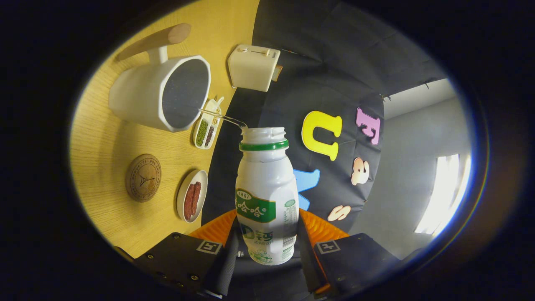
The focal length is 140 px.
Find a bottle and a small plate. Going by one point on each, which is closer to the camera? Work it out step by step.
Bottle: at (266, 199), depth ≈ 8.6 cm
Small plate: at (197, 176), depth ≈ 35.0 cm
Comparison: 8.6 < 35.0
Closer: bottle
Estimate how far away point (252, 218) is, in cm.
9.2
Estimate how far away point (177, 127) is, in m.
0.096
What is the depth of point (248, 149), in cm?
9.0
